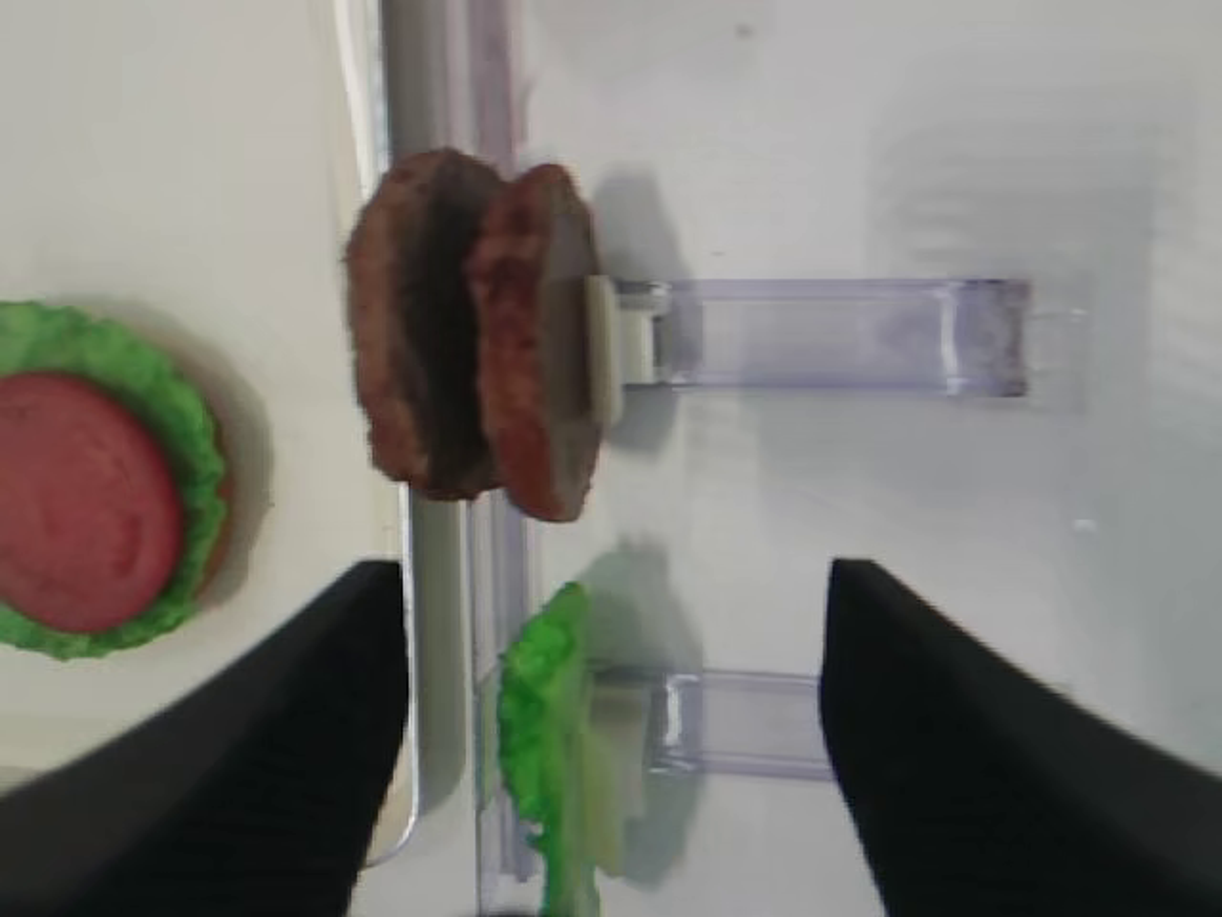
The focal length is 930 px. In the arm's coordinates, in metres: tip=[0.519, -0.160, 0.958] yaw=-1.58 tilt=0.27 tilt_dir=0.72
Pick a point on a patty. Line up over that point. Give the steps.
Patty: at (417, 228)
Going straight down, the gripper lands at: (711, 417)
Error right in the picture ≈ -0.063 m
Error up in the picture ≈ 0.054 m
Picture right, in the arm's axes = (cos(yaw), sin(yaw)) = (cos(-1.58), sin(-1.58)) = (-0.009, -1.000)
Picture up, in the arm's axes = (-sin(yaw), cos(yaw)) = (1.000, -0.009)
Move = error right · picture right + error up · picture up = -0.063 · (-0.009, -1.000) + 0.054 · (1.000, -0.009) = (0.055, 0.063) m
New position = tip + move = (0.519, -0.160) + (0.055, 0.063) = (0.574, -0.097) m
Length of the move = √(0.055² + 0.063²) = 0.084 m
Lined up before moving (within 0.02 m)? 0.084 ≥ 0.02, so no
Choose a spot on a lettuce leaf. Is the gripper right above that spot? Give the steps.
Lettuce leaf: at (62, 339)
Going straight down, the gripper lands at: (711, 417)
Error right in the picture ≈ -0.198 m
Error up in the picture ≈ 0.021 m
Picture right, in the arm's axes = (cos(yaw), sin(yaw)) = (cos(-1.58), sin(-1.58)) = (-0.009, -1.000)
Picture up, in the arm's axes = (-sin(yaw), cos(yaw)) = (1.000, -0.009)
Move = error right · picture right + error up · picture up = -0.198 · (-0.009, -1.000) + 0.021 · (1.000, -0.009) = (0.023, 0.198) m
New position = tip + move = (0.519, -0.160) + (0.023, 0.198) = (0.542, 0.038) m
Length of the move = √(0.023² + 0.198²) = 0.199 m
Lined up (within 0.02 m)? 0.199 ≥ 0.02, so no
